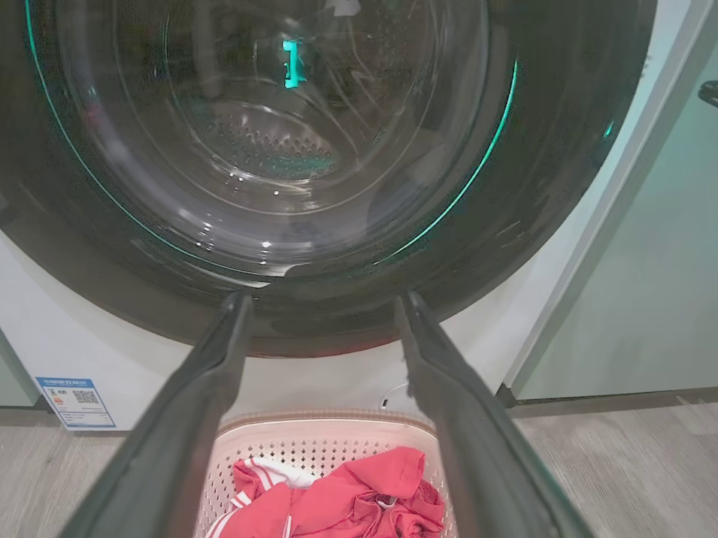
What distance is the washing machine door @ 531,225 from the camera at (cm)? roughly 31.0 cm
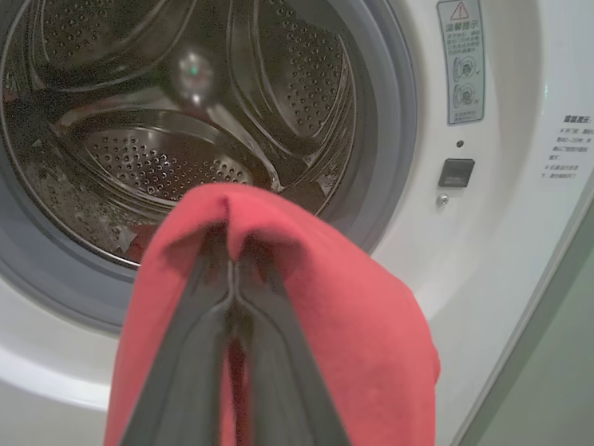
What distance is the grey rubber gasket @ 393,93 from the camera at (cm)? roughly 26.3 cm
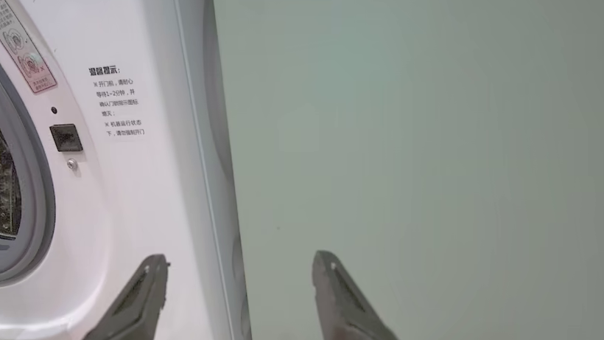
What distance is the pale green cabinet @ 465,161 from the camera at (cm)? roughly 25.4 cm
